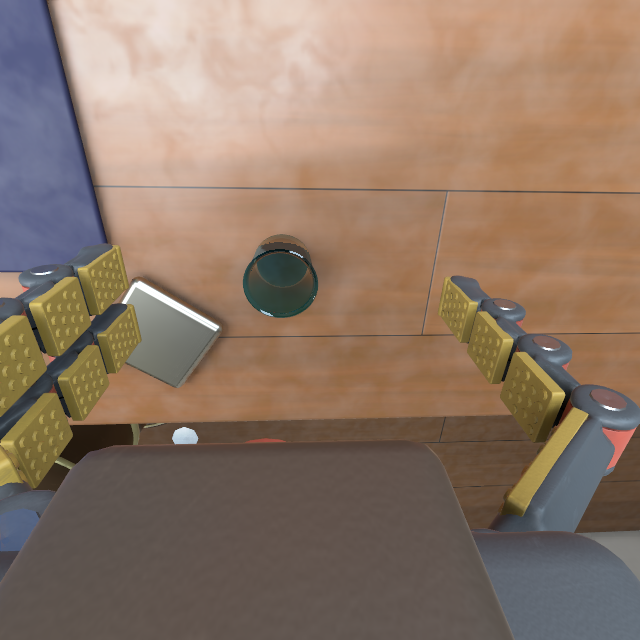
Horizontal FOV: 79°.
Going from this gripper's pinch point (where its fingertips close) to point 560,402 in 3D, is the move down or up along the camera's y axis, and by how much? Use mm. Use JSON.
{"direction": "down", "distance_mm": 33}

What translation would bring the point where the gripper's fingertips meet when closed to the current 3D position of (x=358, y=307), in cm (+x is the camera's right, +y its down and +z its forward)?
(5.0, -0.1, 20.1)

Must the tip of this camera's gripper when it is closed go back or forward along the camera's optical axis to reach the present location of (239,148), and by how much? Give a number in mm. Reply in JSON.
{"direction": "forward", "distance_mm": 128}

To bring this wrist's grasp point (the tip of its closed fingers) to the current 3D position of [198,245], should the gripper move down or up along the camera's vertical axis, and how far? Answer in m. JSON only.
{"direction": "up", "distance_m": 0.053}

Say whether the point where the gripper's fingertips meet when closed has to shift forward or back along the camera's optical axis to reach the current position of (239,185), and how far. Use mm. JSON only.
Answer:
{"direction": "forward", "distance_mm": 141}

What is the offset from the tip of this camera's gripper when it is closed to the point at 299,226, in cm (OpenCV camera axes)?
(-0.4, -6.8, 16.0)

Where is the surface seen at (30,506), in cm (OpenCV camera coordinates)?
(-4.0, 2.6, 5.3)

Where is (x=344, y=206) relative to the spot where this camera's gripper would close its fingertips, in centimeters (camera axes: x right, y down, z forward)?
(3.3, -8.3, 15.4)

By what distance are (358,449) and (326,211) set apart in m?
0.308

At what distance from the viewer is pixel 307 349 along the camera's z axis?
38.9 cm

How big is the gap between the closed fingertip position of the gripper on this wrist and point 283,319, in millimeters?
204

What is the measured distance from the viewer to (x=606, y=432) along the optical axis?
92 mm

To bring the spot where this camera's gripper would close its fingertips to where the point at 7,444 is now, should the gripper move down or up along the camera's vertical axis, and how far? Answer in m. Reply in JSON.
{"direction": "down", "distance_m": 0.043}

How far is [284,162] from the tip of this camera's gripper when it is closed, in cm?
17.6

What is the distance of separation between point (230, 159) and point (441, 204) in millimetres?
175

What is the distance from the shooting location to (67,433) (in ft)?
0.394

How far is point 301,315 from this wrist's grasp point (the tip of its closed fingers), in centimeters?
20.2

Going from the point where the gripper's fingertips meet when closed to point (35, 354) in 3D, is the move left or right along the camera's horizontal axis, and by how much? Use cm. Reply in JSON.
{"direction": "left", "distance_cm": 6.4}

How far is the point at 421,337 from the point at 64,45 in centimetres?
36.4

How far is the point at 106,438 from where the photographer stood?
76.3 cm
